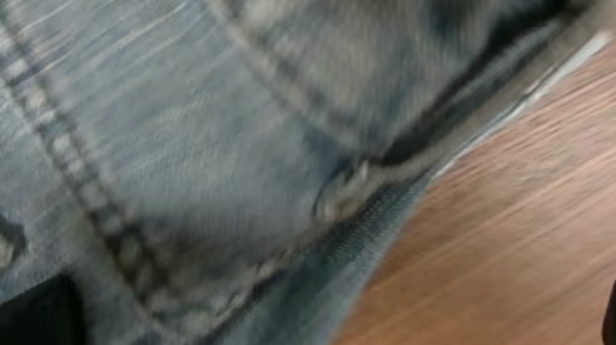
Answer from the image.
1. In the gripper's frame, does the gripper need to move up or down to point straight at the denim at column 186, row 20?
up
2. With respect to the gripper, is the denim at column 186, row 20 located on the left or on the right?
left
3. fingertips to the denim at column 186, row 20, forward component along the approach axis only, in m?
roughly 0.055 meters
